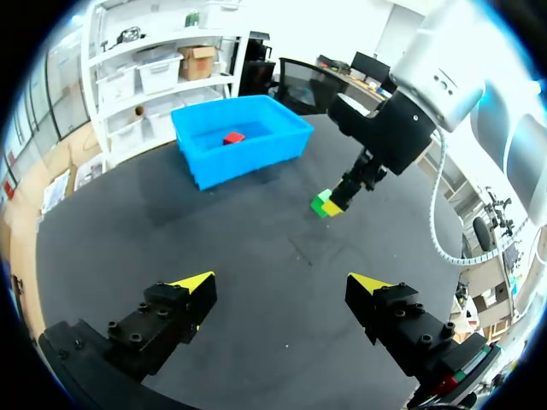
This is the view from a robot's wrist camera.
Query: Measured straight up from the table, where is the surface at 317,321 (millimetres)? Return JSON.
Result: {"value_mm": 0}
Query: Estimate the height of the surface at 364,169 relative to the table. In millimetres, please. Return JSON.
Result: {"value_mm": 125}
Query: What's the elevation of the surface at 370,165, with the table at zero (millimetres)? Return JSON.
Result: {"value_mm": 132}
